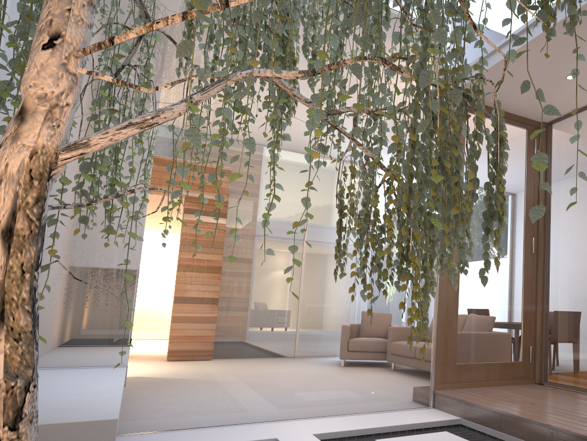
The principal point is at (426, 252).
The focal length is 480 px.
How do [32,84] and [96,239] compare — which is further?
[96,239]

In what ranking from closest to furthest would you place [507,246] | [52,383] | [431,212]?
[431,212], [52,383], [507,246]

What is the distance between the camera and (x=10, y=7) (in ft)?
7.91

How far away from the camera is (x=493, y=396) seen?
3626mm

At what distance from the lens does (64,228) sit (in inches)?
106

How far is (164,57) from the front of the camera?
3.02 metres

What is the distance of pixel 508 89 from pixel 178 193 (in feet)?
10.7

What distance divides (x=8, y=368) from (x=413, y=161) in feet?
2.55

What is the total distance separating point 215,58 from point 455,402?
2729 millimetres

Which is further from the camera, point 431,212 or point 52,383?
point 52,383

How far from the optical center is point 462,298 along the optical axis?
4.05 m

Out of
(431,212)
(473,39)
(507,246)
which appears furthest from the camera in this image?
(507,246)

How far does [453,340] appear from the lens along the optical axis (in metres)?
3.95

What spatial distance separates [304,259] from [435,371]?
1384mm

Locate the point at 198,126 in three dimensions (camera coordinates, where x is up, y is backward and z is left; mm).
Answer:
(347, -1317, 637)

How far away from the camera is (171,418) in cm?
288

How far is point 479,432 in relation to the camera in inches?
130

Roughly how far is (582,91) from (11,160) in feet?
12.9

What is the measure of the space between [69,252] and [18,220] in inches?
92.3

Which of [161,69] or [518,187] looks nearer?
[161,69]

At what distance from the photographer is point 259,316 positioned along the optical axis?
3.19 metres

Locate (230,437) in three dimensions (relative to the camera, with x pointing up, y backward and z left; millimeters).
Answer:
(-1064, -2782, 1125)

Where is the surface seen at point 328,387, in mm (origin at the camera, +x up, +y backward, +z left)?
(-946, -3389, 692)
